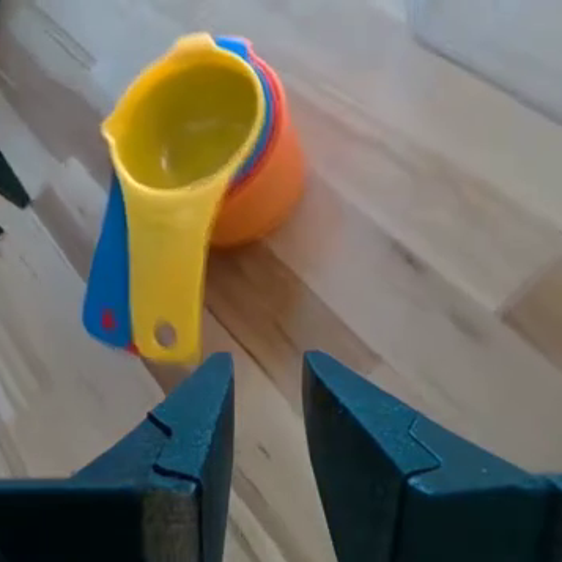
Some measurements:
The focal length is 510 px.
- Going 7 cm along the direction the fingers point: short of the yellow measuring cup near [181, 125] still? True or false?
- true
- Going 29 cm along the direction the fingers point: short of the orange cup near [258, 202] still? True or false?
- false
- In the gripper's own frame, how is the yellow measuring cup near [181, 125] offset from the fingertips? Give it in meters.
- left: 0.032 m / up: 0.041 m / forward: 0.164 m
